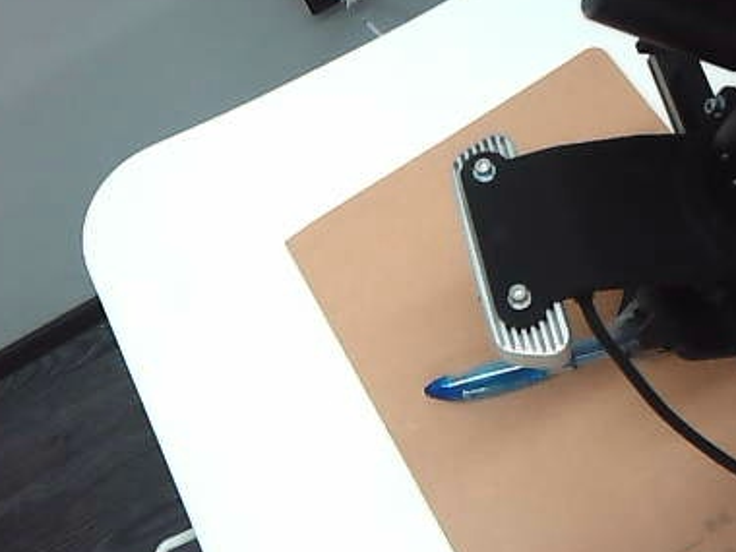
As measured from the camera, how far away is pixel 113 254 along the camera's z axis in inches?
18.42

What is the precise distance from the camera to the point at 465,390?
0.379 m

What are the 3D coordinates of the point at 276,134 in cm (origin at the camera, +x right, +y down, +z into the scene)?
(-4.8, -7.3, 46.3)

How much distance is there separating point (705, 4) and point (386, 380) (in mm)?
243

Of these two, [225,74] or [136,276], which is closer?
[136,276]

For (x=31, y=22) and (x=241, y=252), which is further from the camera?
(x=31, y=22)

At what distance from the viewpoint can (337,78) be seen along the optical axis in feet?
1.520

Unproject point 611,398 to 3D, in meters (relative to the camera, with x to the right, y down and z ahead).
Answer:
(0.102, 0.051, 0.363)

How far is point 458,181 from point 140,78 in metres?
0.712

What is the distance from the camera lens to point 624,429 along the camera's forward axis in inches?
14.06

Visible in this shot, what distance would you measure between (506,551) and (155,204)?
9.96 inches

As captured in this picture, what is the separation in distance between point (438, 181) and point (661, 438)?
15.9 centimetres

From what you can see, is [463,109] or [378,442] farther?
[463,109]

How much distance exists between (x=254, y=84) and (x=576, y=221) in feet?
2.555

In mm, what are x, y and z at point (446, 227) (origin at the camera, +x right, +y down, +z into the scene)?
(37, -23, 413)

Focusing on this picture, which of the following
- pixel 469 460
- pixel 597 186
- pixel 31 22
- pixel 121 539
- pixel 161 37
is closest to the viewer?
pixel 597 186

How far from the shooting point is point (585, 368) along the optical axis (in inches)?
14.58

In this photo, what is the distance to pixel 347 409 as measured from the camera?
1.310ft

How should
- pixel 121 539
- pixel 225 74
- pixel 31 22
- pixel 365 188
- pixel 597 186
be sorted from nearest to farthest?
pixel 597 186 < pixel 365 188 < pixel 31 22 < pixel 225 74 < pixel 121 539

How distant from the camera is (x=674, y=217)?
0.256 metres

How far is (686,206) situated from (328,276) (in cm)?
20.3

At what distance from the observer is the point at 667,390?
0.357 metres

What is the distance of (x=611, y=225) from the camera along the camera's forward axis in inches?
10.02
